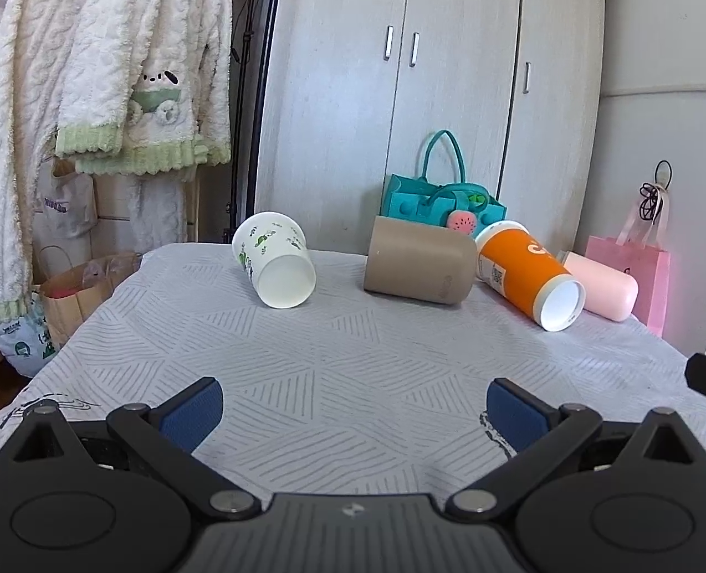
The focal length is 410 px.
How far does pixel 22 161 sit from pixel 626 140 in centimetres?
155.9

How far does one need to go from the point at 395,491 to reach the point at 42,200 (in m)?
1.294

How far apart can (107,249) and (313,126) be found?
29.40 inches

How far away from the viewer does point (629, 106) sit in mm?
962

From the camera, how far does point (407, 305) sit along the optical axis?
38.7 centimetres

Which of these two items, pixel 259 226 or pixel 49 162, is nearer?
pixel 259 226

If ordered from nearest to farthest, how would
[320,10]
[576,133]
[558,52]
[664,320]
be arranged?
[664,320]
[320,10]
[558,52]
[576,133]

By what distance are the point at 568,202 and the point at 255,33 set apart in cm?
109.8

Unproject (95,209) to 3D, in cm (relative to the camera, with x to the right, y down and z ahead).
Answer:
(-78.9, -23.7, 107.8)

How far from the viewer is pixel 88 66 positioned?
481mm

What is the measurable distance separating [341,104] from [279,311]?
803mm

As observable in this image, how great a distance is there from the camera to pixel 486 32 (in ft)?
3.120

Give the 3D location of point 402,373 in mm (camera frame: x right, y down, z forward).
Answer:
(33, 59, 276)

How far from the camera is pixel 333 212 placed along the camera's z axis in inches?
42.38

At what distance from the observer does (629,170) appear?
0.989 metres

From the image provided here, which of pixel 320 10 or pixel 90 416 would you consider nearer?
pixel 90 416

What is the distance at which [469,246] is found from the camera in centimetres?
38.6

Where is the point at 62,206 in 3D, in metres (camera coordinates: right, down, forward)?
(-0.853, -0.236, 0.981)

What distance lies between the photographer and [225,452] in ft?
0.592

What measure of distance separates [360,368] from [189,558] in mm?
232

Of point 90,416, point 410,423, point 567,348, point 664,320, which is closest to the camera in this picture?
point 90,416

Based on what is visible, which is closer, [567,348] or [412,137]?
[567,348]

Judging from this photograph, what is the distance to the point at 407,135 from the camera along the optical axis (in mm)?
1033
